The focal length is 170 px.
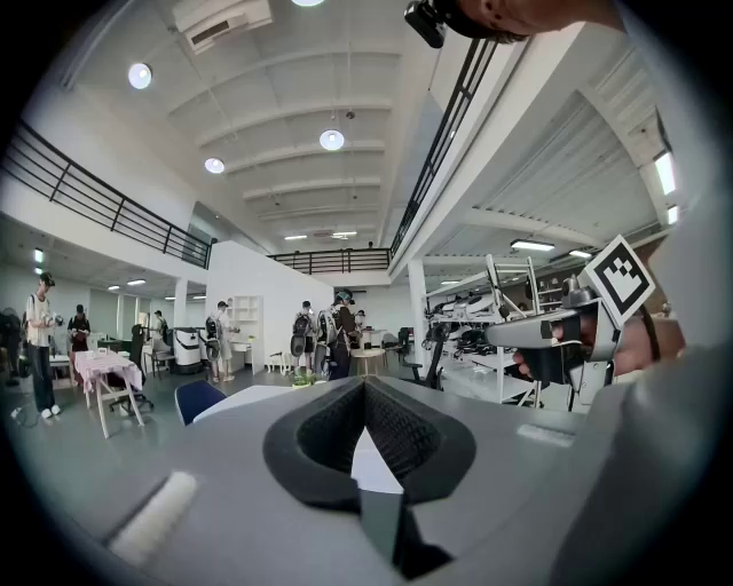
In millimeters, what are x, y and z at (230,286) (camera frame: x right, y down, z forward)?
(-3635, -145, 3965)

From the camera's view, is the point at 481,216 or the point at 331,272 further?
the point at 331,272

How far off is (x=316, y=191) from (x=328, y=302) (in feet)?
15.18

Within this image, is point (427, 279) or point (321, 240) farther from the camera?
point (321, 240)

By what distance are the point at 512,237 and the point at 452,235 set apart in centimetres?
148.2

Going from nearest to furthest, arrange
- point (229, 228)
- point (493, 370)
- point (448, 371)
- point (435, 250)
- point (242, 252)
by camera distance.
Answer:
point (493, 370), point (448, 371), point (435, 250), point (242, 252), point (229, 228)

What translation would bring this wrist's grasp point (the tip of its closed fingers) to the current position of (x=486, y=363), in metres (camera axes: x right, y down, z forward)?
(1.160, 0.643, 1.307)

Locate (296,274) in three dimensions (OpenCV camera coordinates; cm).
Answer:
(-180.2, -46.5, 426.5)

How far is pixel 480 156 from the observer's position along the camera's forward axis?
3.654 feet

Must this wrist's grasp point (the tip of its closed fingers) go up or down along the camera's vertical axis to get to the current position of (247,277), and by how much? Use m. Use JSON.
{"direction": "up", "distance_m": 0.439}

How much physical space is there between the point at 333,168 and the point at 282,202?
8.740ft

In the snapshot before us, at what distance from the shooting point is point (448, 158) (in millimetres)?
1437

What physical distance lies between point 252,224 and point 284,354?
5999 mm

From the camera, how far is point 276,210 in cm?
673.6

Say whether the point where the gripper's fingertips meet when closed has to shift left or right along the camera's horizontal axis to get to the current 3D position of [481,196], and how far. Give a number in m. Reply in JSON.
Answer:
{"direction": "right", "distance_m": 1.232}

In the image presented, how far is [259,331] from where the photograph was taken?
149.66 inches

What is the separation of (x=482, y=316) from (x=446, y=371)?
1280mm

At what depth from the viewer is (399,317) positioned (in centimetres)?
641.4

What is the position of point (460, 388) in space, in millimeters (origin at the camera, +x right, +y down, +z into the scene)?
(1238, 1263, 1923)

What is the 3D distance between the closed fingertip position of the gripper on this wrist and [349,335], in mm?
2338

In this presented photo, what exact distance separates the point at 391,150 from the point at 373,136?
2.317 feet

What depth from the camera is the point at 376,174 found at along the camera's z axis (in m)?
5.58

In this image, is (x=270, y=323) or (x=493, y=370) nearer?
(x=493, y=370)

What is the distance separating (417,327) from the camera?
323.3 centimetres

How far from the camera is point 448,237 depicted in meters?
3.05

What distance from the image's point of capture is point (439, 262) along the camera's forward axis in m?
3.86

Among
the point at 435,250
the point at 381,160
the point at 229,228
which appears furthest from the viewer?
the point at 229,228
